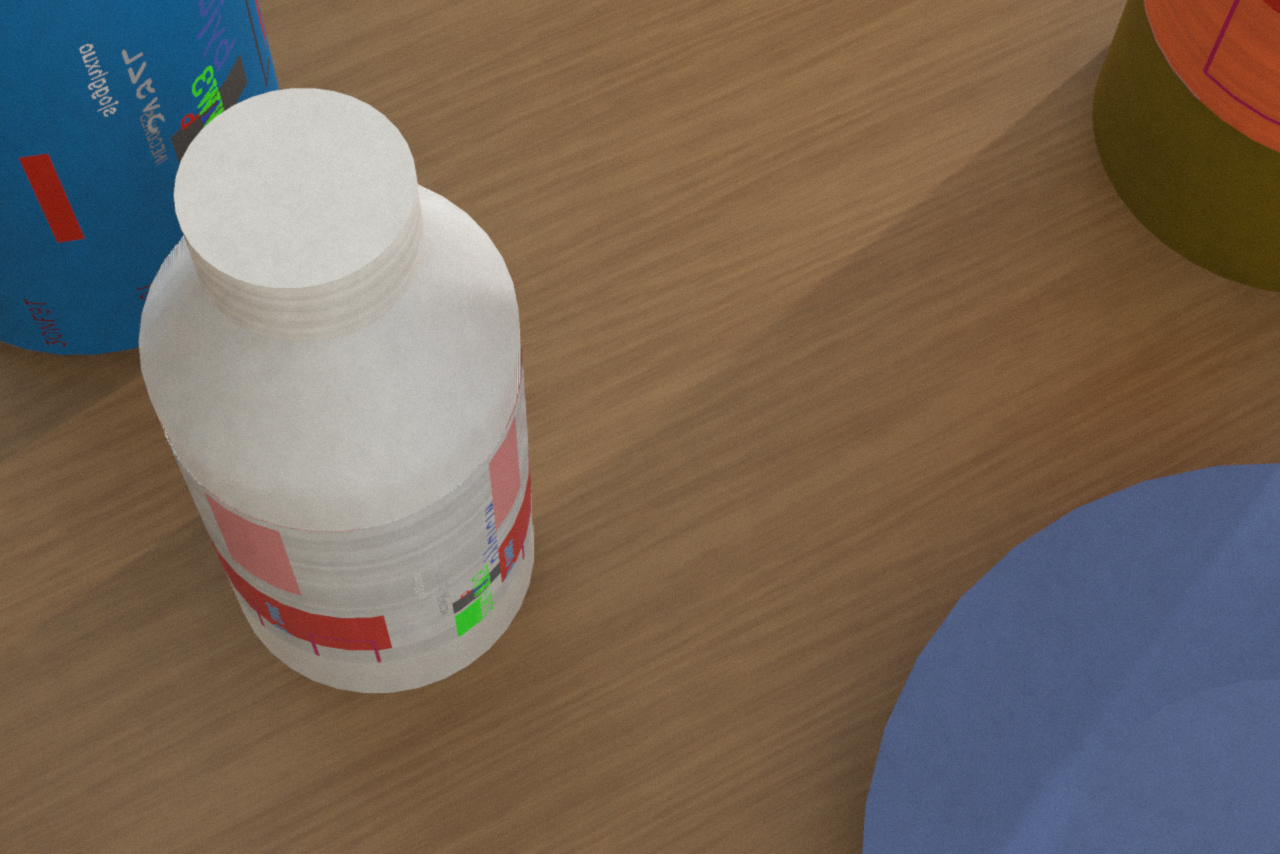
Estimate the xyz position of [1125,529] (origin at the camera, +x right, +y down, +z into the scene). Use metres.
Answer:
(0.082, 0.017, 0.325)

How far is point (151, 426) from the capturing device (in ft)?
1.150

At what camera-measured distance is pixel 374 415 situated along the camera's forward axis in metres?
0.253

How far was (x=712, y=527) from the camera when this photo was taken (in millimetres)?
344

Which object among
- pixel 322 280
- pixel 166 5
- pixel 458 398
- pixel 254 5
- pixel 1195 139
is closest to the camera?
pixel 322 280

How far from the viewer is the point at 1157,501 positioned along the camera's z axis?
1.070 ft

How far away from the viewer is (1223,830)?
12.45 inches

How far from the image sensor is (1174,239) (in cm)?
37.0

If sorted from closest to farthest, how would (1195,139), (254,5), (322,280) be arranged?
(322,280), (254,5), (1195,139)

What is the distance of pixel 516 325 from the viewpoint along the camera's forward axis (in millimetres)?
271

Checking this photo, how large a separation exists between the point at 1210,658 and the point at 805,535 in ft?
0.237

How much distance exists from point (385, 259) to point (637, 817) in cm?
12.3

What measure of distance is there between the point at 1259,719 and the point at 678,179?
0.148 metres

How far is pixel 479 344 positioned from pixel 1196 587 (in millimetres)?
139

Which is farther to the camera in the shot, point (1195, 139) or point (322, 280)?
point (1195, 139)

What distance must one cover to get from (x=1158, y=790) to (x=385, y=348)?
0.155 metres

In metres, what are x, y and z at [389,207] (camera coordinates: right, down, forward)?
(-0.031, -0.027, 0.238)

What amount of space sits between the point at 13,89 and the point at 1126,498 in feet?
0.624

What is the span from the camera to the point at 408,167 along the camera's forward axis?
0.241 meters

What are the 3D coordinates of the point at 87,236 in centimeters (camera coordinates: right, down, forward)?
(-9.2, -3.2, 31.9)

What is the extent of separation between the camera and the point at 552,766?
1.060ft

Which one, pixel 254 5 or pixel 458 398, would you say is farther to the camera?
pixel 254 5
